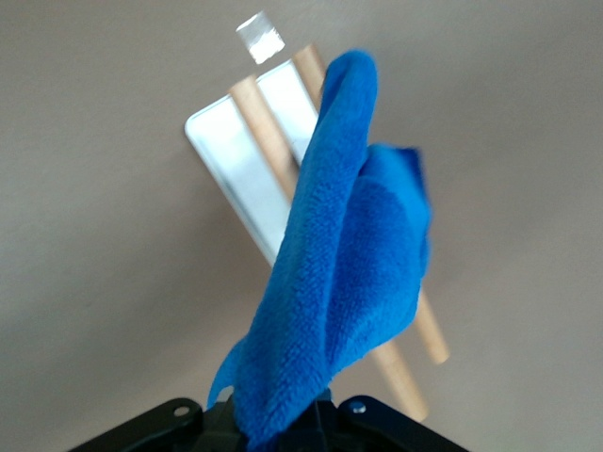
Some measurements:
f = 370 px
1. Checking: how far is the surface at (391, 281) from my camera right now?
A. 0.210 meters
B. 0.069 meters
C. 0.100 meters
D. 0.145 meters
D.
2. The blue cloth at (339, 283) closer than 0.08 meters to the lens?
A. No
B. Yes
A.
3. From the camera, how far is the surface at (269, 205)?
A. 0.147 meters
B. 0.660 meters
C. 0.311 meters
C.
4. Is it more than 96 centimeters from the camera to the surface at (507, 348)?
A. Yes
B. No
B.
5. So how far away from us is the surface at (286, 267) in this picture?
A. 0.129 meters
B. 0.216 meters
A.
